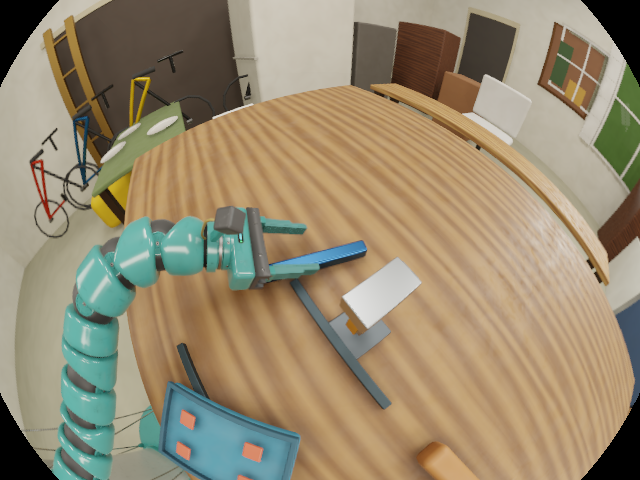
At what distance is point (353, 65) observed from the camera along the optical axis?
2066 mm

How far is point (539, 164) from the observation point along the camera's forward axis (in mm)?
2423

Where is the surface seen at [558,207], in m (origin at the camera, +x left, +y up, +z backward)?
(-1.543, 0.210, -0.743)

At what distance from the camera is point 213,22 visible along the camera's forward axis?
1.44 m

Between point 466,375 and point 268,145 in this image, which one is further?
point 268,145

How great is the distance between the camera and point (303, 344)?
0.932 feet

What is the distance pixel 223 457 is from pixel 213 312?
0.760ft

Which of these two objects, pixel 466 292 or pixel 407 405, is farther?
pixel 466 292

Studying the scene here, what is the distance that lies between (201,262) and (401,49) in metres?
4.12

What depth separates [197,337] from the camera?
0.921 feet

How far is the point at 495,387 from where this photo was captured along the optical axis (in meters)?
0.21

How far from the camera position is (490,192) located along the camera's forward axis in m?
0.48

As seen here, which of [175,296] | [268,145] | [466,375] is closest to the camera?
[466,375]

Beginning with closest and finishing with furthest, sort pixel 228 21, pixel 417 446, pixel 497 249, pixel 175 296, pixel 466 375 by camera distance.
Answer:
1. pixel 417 446
2. pixel 466 375
3. pixel 175 296
4. pixel 497 249
5. pixel 228 21

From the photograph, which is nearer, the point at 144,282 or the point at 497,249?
the point at 144,282

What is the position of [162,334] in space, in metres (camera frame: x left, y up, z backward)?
(0.275, -0.165, -0.276)

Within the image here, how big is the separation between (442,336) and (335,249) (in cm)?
23.1

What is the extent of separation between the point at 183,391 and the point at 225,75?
337.3 centimetres

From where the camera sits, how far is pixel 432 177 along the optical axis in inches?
19.72

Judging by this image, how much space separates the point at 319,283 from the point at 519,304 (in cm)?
42.5

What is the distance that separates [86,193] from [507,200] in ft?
14.45

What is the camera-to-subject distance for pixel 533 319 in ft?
0.88

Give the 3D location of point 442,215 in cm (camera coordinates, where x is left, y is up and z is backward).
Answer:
(-27.5, 5.5, -42.4)
